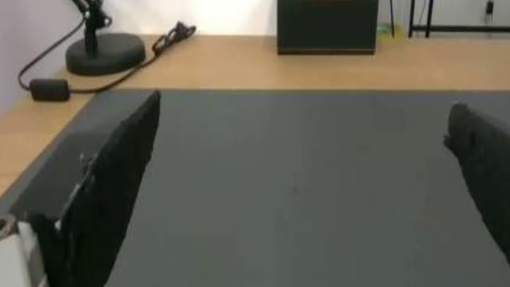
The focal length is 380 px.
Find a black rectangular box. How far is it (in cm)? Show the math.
Position in the image: (325, 18)
Endpoints: (277, 17), (376, 17)
Span in the image = 376 − 277 = 99 px
True span ≈ 19.9 cm
Depth = focal length × true span ÷ span in the image = 380 × 19.9 ÷ 99 = 76.4 cm
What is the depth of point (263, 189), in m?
0.428
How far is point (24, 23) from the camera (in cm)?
89.3
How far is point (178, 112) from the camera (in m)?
0.576
